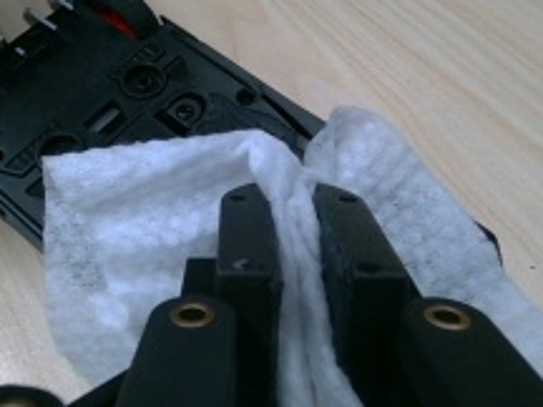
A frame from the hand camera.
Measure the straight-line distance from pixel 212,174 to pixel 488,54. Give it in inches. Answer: around 6 in
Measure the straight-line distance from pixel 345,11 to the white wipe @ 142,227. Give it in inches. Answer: around 6 in
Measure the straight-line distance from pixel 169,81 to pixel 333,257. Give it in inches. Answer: around 3 in
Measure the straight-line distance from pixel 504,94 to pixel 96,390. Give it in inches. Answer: around 6 in
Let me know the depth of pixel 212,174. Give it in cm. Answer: around 9 cm
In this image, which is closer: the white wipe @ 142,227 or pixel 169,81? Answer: the white wipe @ 142,227
